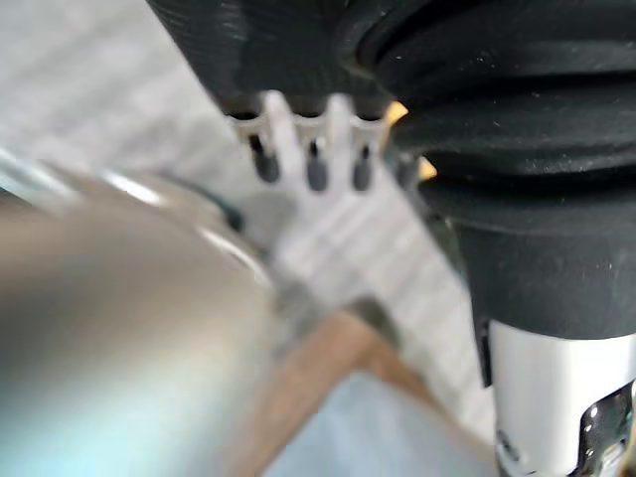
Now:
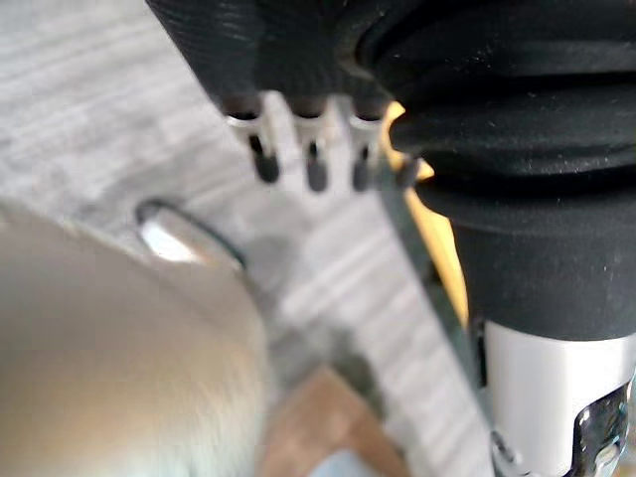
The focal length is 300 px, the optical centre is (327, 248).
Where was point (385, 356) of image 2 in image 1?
[393, 294]
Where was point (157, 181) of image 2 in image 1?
[144, 151]
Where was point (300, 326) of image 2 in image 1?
[306, 275]
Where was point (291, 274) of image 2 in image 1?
[290, 227]
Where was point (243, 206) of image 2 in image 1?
[232, 165]
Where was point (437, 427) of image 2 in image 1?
[454, 354]
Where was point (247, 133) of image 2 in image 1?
on the gripper
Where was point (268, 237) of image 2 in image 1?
[262, 193]
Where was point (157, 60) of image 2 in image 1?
[119, 28]
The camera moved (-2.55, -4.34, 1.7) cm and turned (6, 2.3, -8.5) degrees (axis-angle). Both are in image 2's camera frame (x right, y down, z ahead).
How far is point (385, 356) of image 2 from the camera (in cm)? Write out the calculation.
Same point in image 1: (393, 294)
Lens distortion: small
Corrected for the turn = (393, 294) rotated by (-6, -2.3, 8.5) degrees = (372, 335)
Shift in y = 335 − 356 = -21 px
Pixels from centre = 335 − 248 = 87 px
Depth = (focal length × move down − pixels from centre × move ahead) ÷ shift = (300 × (-4.34) − 87 × 1.7) ÷ (-21) = (-1302 − 147.9) ÷ (-21) = -1449.9 ÷ (-21) = 69.0 cm
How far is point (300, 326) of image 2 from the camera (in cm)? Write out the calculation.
Same point in image 1: (306, 275)
Lens distortion: small
Corrected for the turn = (306, 275) rotated by (-6, -2.3, 8.5) degrees = (287, 303)
Shift in y = 303 − 326 = -23 px
Pixels from centre = 303 − 248 = 55 px
Depth = (focal length × move down − pixels from centre × move ahead) ÷ shift = (300 × (-4.34) − 55 × 1.7) ÷ (-23) = (-1302 − 93.5) ÷ (-23) = -1395.5 ÷ (-23) = 60.7 cm
